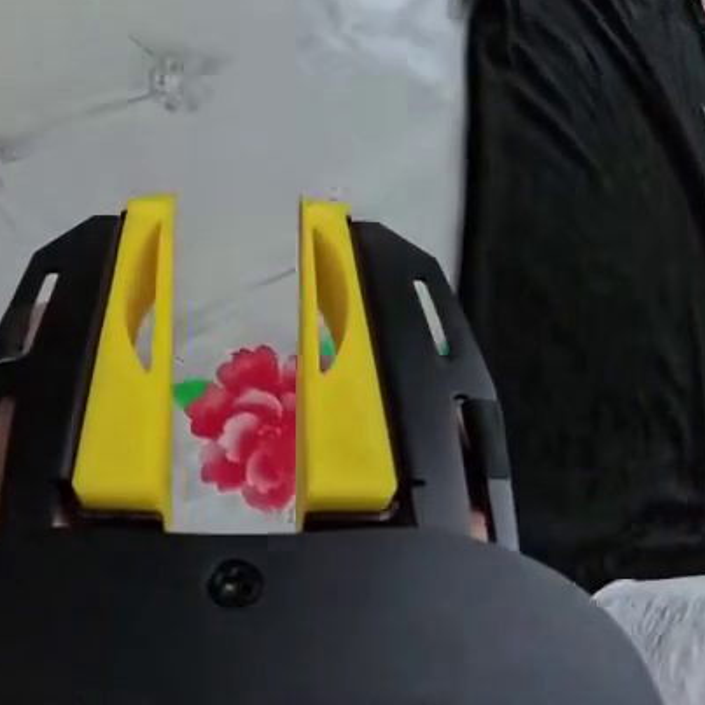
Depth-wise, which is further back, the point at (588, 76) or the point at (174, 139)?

The point at (588, 76) lies farther out.

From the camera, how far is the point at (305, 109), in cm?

I'd say 28cm.

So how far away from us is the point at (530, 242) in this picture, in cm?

36cm.

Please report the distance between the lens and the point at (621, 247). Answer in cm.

It's 41cm away.

